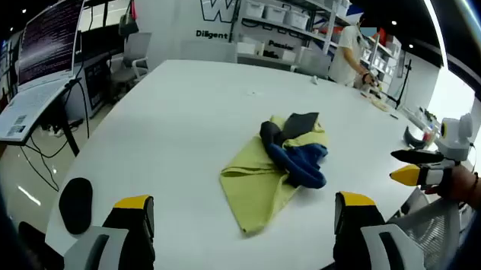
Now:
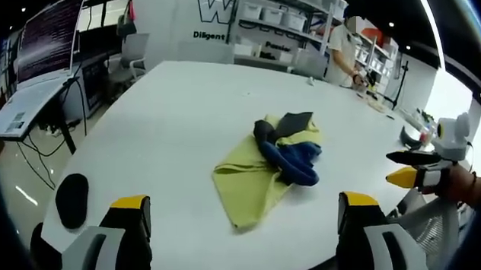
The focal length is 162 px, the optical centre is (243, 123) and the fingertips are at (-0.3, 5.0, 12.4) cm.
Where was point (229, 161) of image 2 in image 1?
[235, 163]
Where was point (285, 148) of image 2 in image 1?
[292, 150]
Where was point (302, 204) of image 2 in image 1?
[309, 206]
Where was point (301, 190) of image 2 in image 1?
[308, 192]
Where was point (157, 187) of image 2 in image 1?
[161, 188]
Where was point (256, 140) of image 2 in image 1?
[263, 142]
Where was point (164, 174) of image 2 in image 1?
[169, 176]
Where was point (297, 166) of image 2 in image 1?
[305, 169]
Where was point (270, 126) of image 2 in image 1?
[276, 127]
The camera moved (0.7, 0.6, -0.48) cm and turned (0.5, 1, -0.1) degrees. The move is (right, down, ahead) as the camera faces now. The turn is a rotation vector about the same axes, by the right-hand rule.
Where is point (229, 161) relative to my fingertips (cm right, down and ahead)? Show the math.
Same point in image 1: (235, 163)
Lens distortion: small
Without the rotation = (235, 163) rotated by (-0.5, -1, 0.1) degrees = (232, 165)
Shift in y = 165 - 161 = 4 px, too small to triangulate
Depth ~ 28.9 cm
Right of the camera = (x - centre x) * depth / focal length = (229 - 243) * 28.9 / 162 = -2.5 cm
Down from the camera = (y - centre y) * depth / focal length = (161 - 123) * 28.9 / 162 = 6.8 cm
From the fingertips = (right, down, depth) - fingertips = (-2.5, 6.8, 28.9) - (-0.3, 5.0, 12.4) = (-2.2, 1.8, 16.5) cm
Between the fingers? no
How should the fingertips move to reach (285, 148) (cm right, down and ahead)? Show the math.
Same point in image 1: (292, 150)
Lens distortion: small
Without the rotation = (292, 150) rotated by (-0.5, -1, 0.1) degrees = (289, 151)
Shift in x = 289 - 285 = 4 px, too small to triangulate
Depth ~ 31.0 cm
Right of the camera ~ 8.4 cm
Down from the camera ~ 4.9 cm
From the fingertips = (right, down, depth) - fingertips = (8.4, 4.9, 31.0) - (-0.3, 5.0, 12.4) = (8.7, -0.1, 18.6) cm
Between the fingers? no
